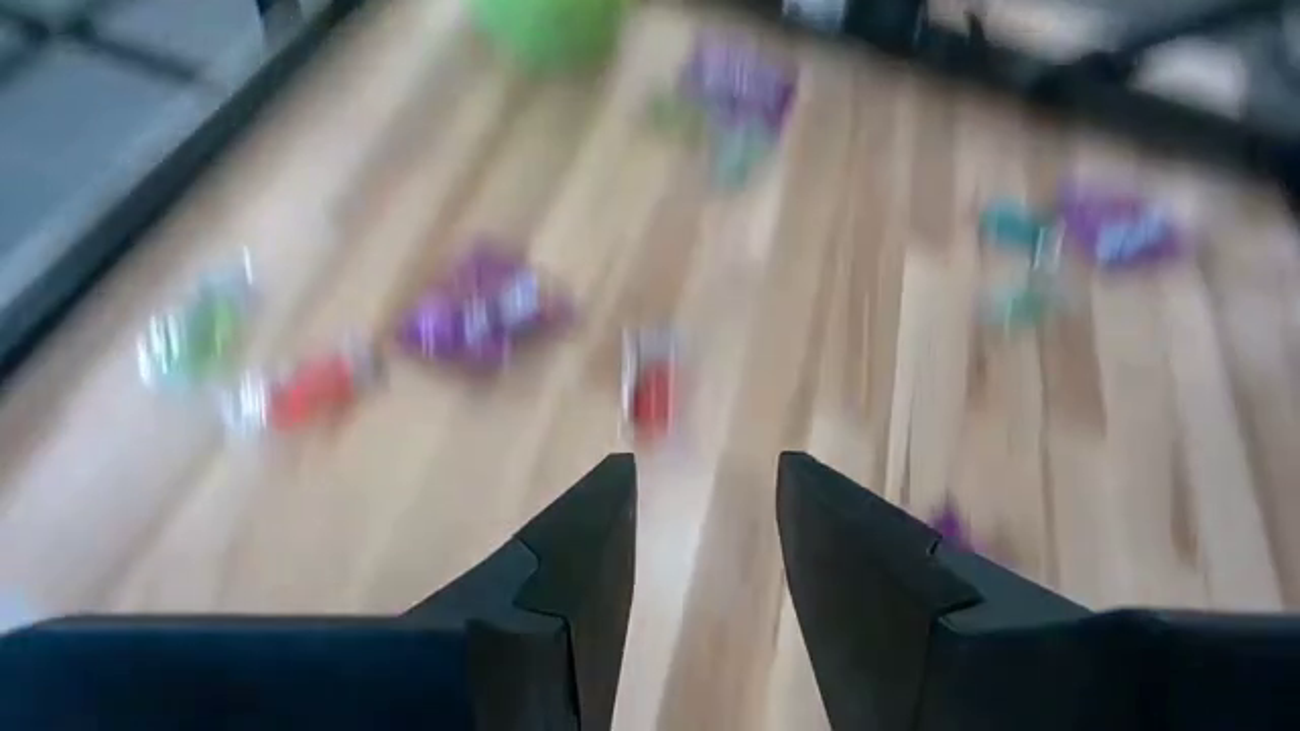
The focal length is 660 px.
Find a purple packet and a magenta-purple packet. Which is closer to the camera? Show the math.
Purple packet: at (1122, 230), depth ~ 46.7 cm
Magenta-purple packet: at (490, 305), depth ~ 35.8 cm
Comparison: 35.8 < 46.7
Closer to the camera: magenta-purple packet
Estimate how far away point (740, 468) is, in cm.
33.3
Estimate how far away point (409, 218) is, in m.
0.380
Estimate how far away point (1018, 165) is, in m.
0.499
